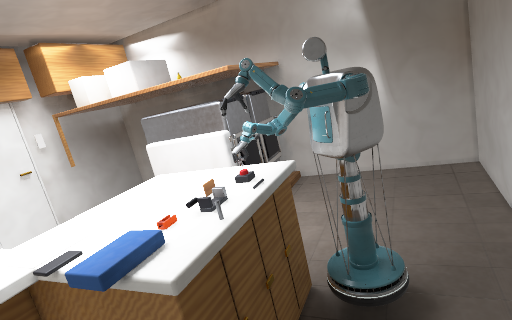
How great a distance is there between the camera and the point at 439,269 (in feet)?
6.889

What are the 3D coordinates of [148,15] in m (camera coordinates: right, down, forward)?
(-1.492, -2.006, 4.387)

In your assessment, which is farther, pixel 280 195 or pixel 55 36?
pixel 55 36

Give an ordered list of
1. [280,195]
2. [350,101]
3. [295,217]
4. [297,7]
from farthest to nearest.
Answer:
[297,7], [295,217], [280,195], [350,101]

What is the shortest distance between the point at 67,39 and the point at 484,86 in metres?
5.306

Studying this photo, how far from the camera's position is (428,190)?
328.4cm

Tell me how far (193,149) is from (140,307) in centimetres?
253.6

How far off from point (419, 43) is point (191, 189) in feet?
10.539

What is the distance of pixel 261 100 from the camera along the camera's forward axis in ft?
14.182

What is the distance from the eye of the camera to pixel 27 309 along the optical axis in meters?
1.445

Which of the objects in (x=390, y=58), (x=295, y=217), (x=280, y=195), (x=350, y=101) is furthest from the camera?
(x=390, y=58)

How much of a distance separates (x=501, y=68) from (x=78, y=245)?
307.8cm

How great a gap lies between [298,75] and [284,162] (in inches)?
101.02

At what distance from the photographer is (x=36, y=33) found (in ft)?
13.229

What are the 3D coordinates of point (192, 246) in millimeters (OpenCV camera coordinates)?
(-234, 319, 1166)

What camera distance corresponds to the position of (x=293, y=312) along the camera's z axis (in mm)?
1890

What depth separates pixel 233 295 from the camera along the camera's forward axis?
1341mm

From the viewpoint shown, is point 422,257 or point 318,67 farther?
point 318,67

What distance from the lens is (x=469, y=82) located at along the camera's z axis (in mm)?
3541

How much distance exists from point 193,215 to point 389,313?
1293 millimetres

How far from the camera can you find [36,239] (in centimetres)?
167.3

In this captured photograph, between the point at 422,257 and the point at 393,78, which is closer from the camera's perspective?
the point at 422,257

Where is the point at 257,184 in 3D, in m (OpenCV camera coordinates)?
(0.008, 0.130, 1.675)
